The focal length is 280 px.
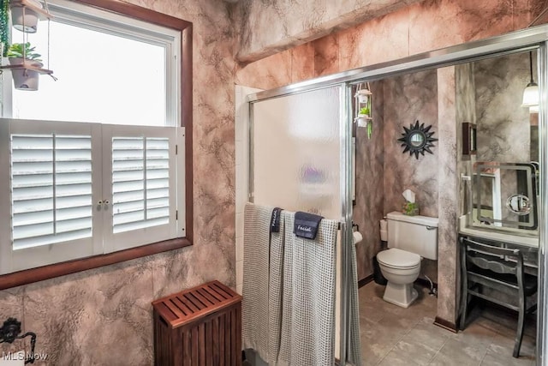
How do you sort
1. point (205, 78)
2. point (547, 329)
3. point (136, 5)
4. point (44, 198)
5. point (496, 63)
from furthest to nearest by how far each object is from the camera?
point (496, 63) > point (205, 78) > point (136, 5) > point (44, 198) > point (547, 329)

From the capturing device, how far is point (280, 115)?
70.2 inches

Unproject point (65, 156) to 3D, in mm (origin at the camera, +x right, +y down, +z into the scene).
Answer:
(-998, -127, 1325)

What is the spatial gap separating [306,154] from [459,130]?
4.85 ft

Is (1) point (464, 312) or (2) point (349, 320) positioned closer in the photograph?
(2) point (349, 320)

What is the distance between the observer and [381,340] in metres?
2.27

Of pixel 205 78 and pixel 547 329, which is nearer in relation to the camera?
pixel 547 329

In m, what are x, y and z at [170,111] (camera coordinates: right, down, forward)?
(-0.63, -0.44, 1.70)

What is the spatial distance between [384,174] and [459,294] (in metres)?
1.36

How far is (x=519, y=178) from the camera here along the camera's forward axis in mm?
2074

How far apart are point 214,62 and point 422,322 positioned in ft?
8.97

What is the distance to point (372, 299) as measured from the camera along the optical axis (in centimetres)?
284

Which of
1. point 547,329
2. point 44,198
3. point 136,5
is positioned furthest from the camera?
point 136,5

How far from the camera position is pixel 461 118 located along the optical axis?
2250mm

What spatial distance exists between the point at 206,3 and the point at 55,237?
5.32ft

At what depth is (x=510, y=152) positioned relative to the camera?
2.13 m

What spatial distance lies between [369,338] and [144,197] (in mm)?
2084

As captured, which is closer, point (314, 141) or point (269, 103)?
point (314, 141)

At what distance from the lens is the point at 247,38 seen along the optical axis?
184cm

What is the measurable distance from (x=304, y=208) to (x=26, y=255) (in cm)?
137

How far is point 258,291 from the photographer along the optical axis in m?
1.87

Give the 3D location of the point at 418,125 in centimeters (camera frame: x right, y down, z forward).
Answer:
(150, -60, 288)

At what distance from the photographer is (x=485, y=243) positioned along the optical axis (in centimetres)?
219
